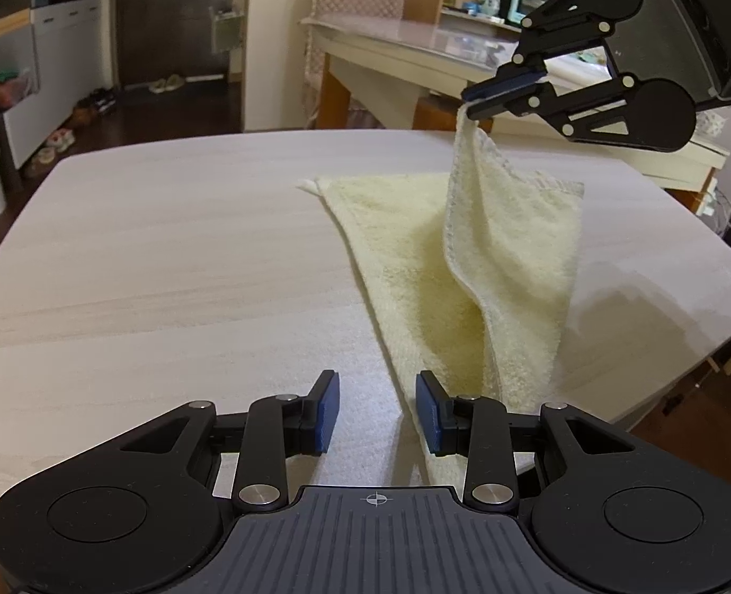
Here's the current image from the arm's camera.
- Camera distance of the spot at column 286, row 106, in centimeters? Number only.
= 179.8
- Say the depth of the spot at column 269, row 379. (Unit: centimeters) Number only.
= 18.1
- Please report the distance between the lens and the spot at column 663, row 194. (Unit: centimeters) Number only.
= 45.4
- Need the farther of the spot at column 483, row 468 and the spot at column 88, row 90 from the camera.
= spot at column 88, row 90
